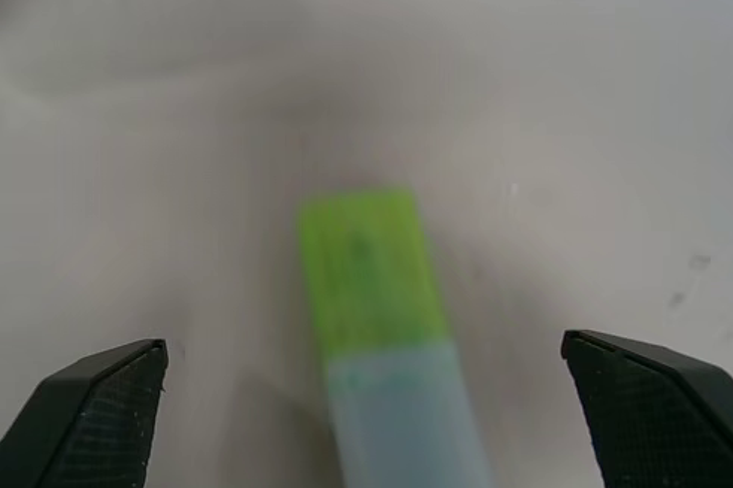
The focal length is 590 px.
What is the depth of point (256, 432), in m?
0.120
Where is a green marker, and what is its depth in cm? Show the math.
Location: (391, 393)
Edges: (338, 448), (472, 419)
Size in pixels = √((472 − 338)² + (448 − 419)²) = 137 px
Actual size ≈ 2.7 cm
Distance from the camera = focal length × actual size / size in pixels = 590 × 2.7 / 137 = 11.6 cm
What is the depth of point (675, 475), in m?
0.072
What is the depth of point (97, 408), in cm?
7.3
